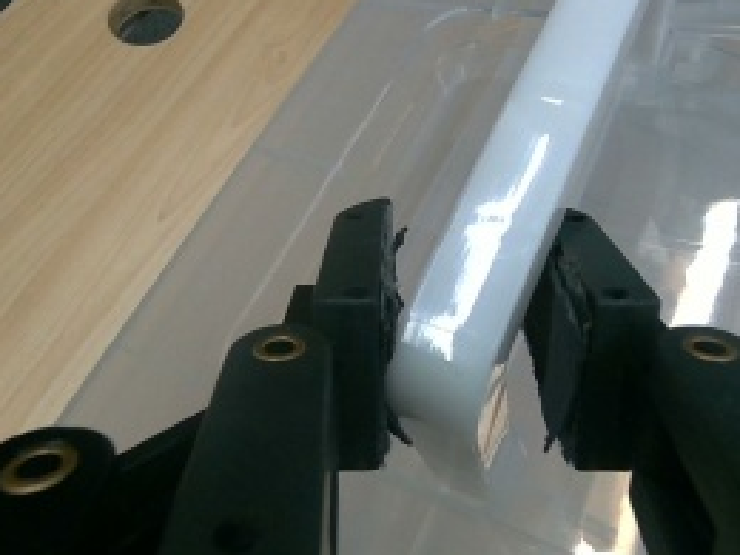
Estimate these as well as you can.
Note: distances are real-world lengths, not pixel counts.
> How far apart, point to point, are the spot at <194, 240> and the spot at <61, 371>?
9.6 cm.
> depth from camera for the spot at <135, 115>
39.1 cm.
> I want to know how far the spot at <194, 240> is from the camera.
35.9 cm.
